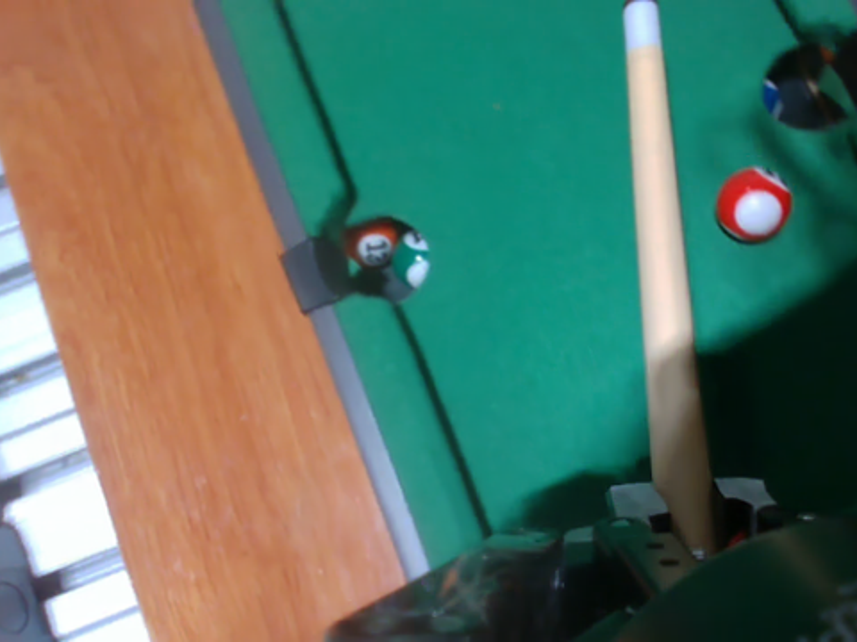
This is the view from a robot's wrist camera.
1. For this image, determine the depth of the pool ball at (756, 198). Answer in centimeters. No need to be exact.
That's 27 cm.
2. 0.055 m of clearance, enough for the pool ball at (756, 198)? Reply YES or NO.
YES
